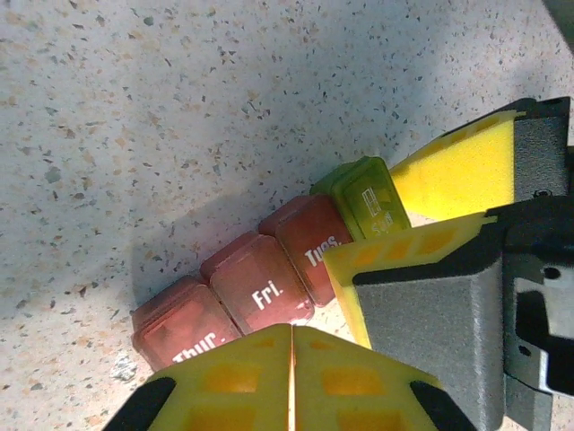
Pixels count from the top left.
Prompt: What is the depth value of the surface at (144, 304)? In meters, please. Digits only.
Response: 0.124

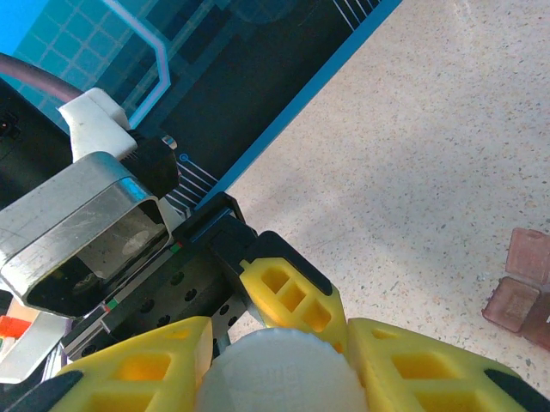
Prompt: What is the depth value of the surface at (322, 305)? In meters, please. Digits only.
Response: 0.103

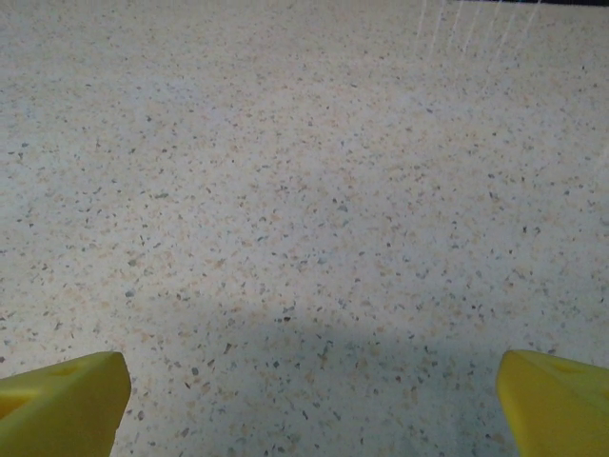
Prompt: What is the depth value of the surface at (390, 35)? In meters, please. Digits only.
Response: 0.317

